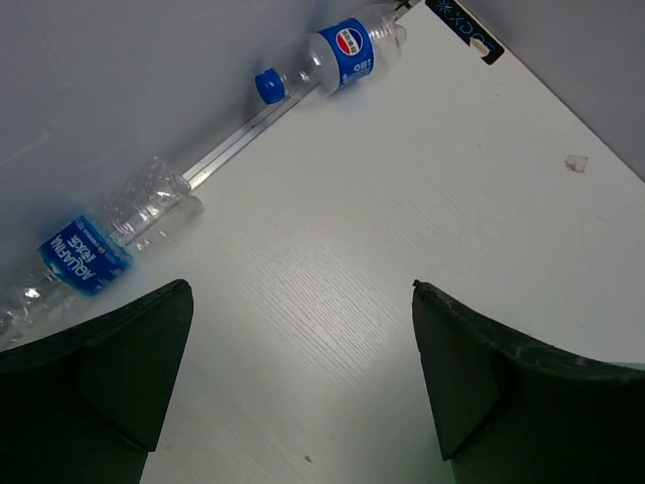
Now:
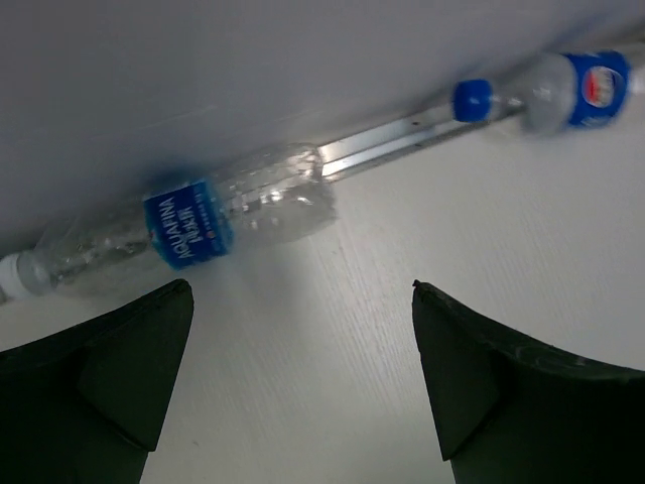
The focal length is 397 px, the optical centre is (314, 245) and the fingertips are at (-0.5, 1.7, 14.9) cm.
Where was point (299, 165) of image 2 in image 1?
[159, 178]
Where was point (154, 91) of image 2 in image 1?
out of view
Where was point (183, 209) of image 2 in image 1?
[71, 238]
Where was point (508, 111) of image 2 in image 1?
[311, 87]
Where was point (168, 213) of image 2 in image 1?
[60, 246]
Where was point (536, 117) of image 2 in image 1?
[326, 82]
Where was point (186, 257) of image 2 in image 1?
[90, 277]
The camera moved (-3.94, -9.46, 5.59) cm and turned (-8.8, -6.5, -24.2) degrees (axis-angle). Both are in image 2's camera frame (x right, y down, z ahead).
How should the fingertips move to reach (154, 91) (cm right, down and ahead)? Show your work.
Match in image 1: out of view, so can't triangulate
Estimated depth: about 14.9 cm
Right of the camera: about -6.1 cm
Down from the camera: about -5.9 cm
Offset = (right, down, depth) - fingertips = (-6.1, -5.9, 14.9) - (-0.5, 1.7, 14.9) = (-5.6, -7.6, 0.0) cm
Between the fingers? no
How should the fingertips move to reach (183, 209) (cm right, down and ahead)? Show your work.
Match in image 1: (71, 238)
Lens distortion: small
Without the rotation = (71, 238) rotated by (8.8, 6.5, 24.2) degrees = (157, 92)
Shift in y = 92 - 209 = -117 px
Pixels from centre = 92 - 245 = -153 px
Depth = (focal length * move down - pixels from centre * move ahead) / shift = (397 * (-9.46) - (-153) * 5.59) / (-117) = (-3755.62 - (-855.27)) / (-117) = -2900.35 / (-117) = 24.8 cm
Right of the camera = (x - centre x) * depth / focal length = (183 - 314) * 24.8 / 397 = -8.2 cm
Down from the camera = (y - centre y) * depth / focal length = (209 - 245) * 24.8 / 397 = -2.2 cm
Offset = (right, down, depth) - fingertips = (-8.2, -2.2, 24.8) - (-0.5, 1.7, 14.9) = (-7.7, -3.9, 9.9) cm
Between the fingers? no
